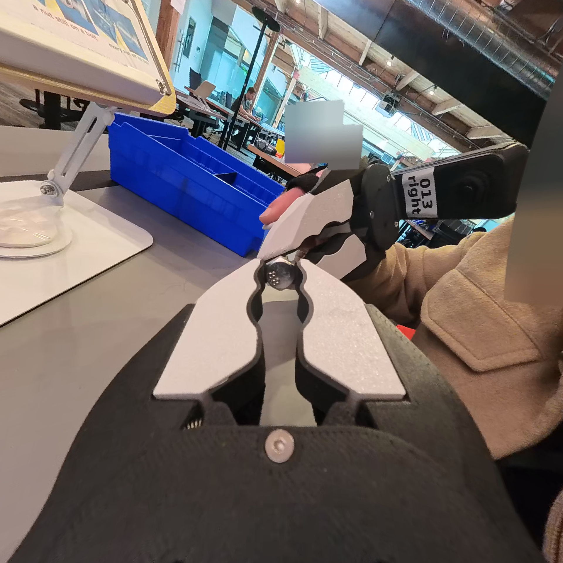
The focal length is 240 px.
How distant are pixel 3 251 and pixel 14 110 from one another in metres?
3.175

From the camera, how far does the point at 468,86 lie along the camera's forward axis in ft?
10.499

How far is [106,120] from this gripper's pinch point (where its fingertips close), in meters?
0.253

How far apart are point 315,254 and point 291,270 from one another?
4.5cm

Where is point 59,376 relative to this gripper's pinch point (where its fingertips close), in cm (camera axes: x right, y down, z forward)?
(-15.7, 7.7, 2.5)

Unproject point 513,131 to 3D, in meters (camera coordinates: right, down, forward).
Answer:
(3.338, -2.162, 3.397)

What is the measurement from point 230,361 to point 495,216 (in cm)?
18.8

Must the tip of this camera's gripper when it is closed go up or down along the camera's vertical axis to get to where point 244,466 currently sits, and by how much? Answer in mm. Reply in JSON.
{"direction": "down", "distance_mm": 46}

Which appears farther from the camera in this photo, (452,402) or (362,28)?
(362,28)

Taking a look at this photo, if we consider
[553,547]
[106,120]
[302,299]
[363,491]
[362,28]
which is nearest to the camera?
[363,491]

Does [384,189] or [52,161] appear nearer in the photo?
[384,189]

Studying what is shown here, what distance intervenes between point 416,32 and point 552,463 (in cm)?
467.7

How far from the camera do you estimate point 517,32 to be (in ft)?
8.371

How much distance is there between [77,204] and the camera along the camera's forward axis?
0.311 meters

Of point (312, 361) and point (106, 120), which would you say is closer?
point (312, 361)

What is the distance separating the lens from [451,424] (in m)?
0.056

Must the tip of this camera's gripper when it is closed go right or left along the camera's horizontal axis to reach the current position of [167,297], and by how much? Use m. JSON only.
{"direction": "left", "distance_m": 0.130}

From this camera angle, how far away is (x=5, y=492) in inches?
4.75

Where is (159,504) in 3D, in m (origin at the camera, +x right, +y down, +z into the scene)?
(-0.021, 0.039, 0.041)

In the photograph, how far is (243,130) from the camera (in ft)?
16.282

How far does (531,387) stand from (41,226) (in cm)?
49.4

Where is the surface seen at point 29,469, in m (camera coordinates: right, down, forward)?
(-0.138, 0.103, 0.130)

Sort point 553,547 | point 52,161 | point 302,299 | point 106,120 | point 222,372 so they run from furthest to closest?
point 52,161
point 106,120
point 553,547
point 302,299
point 222,372

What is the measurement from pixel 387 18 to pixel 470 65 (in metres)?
1.232

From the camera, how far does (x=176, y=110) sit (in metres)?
2.737

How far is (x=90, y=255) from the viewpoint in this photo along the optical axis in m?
0.259

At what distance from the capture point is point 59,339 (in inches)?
7.27
